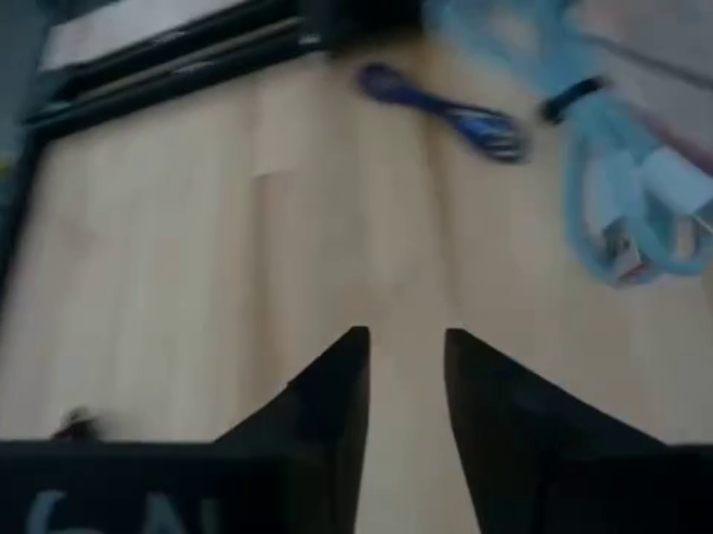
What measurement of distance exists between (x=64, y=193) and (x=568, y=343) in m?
0.46

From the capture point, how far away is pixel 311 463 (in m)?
0.05

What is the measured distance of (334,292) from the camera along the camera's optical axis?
12.73 inches

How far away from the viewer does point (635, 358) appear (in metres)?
0.25

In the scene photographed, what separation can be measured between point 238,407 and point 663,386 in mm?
247

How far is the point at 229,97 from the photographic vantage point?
0.44 metres

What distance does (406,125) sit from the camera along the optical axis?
1.178 feet

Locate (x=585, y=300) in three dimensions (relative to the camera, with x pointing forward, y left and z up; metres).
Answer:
(0.266, -0.130, -0.019)

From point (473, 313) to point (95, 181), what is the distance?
374 millimetres

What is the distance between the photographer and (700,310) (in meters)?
0.24

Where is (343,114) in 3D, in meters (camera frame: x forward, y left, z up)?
(0.384, 0.010, 0.121)

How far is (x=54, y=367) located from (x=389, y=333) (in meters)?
0.28

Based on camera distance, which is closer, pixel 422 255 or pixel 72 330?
pixel 422 255

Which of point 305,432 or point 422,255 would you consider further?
point 422,255

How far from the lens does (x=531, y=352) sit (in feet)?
0.87

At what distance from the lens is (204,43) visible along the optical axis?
46.5cm

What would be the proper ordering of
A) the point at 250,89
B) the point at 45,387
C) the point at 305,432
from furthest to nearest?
the point at 250,89 → the point at 45,387 → the point at 305,432

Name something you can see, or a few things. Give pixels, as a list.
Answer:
- pale blue cable [636,193]
- purple cable [443,110]
